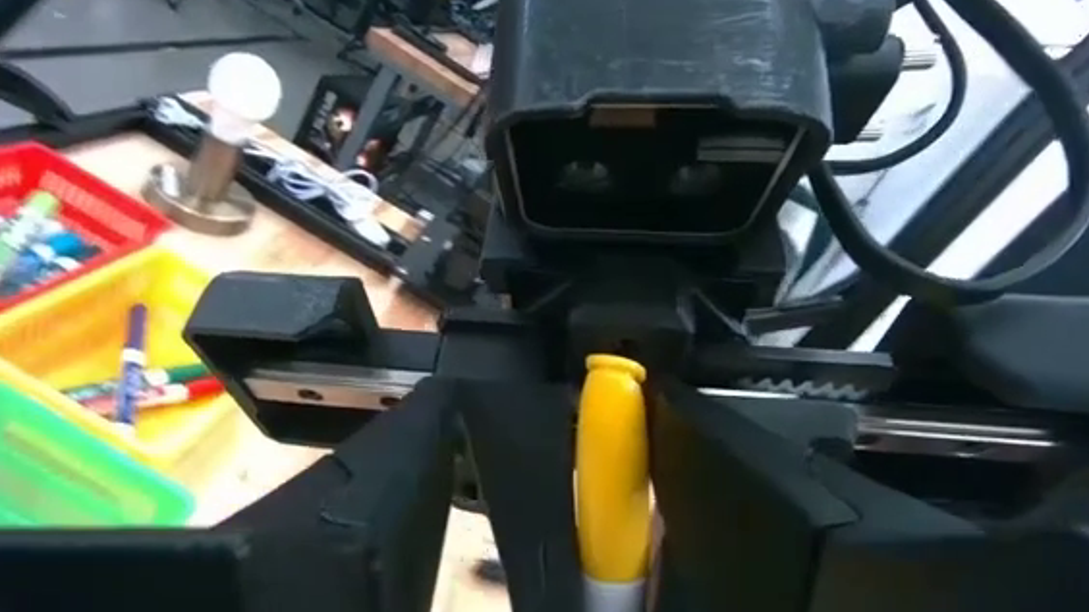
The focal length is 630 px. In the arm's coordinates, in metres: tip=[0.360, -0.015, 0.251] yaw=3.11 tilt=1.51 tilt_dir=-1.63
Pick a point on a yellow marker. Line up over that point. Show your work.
Yellow marker: pixel (613, 475)
Going straight down, the gripper lands at: (556, 406)
Gap right in the image: about 0.009 m
Gap up in the image: about -0.014 m
Image right, in the arm's axes = (cos(yaw), sin(yaw)) = (cos(3.11), sin(3.11)) = (-1.000, 0.032)
Image up, in the arm's axes = (-sin(yaw), cos(yaw)) = (-0.032, -1.000)
Move = gap right * image right + gap up * image up = 0.009 * (-1.000, 0.032) + (-0.014) * (-0.032, -1.000) = (-0.009, 0.014) m
Target = tip + move = (0.360, -0.015) + (-0.009, 0.014) = (0.351, -0.001) m
Length of the move = sqrt((-0.009)^2 + 0.014^2) = 0.017 m
Lined up before the move (within 0.02 m)? 0.017 < 0.02, so yes
